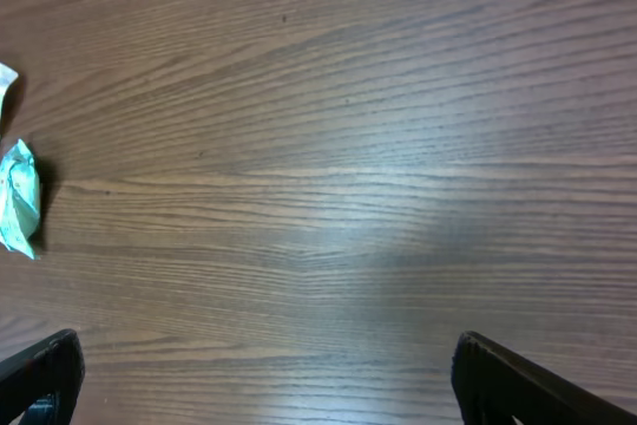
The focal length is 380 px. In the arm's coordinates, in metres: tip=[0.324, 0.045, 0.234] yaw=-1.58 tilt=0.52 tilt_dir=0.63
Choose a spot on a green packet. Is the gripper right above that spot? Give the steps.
Green packet: pixel (11, 218)
Going straight down, the gripper lands at: (359, 246)
Gap right in the image ≈ -0.366 m
Gap up in the image ≈ 0.018 m
Image right, in the arm's axes = (cos(yaw), sin(yaw)) = (cos(-1.58), sin(-1.58)) = (-0.009, -1.000)
Image up, in the arm's axes = (-sin(yaw), cos(yaw)) = (1.000, -0.009)
Move = gap right × image right + gap up × image up = -0.366 × (-0.009, -1.000) + 0.018 × (1.000, -0.009) = (0.021, 0.366) m
New position = tip + move = (0.324, 0.045) + (0.021, 0.366) = (0.345, 0.411) m
Length of the move = √(0.021² + 0.366²) = 0.367 m
Lined up (within 0.02 m)? 0.367 ≥ 0.02, so no
